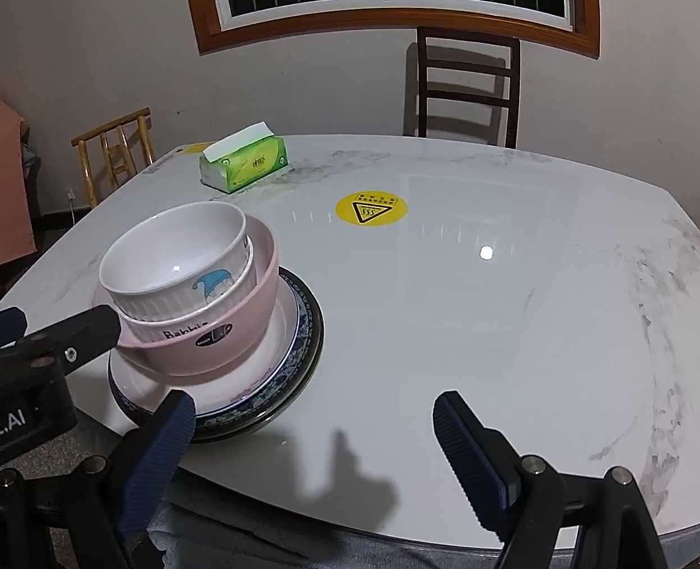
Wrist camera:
Question: Not the pixel distance, the real one: how far is the white bowl at (176, 262) from the spot at (343, 241) (inches)?
Answer: Around 8.1 inches.

Question: What's the z-distance of the spot at (285, 120) from the camera (inches)?
Answer: Around 48.9 inches.

Question: For this image, is the white bowl at (176, 262) less than 6.2 inches away from the camera?
Answer: Nope.

Question: Is the spot at (187, 36) at a shallower depth than the spot at (343, 241)?
Answer: Nope.

Question: In this photo, does the pink bowl at (213, 335) lie less than 3 inches from the point the shot was taken from?
Answer: Nope.

Question: Please identify which of the spot at (395, 363) and the spot at (52, 376) is nearest the camera.
Answer: The spot at (52, 376).

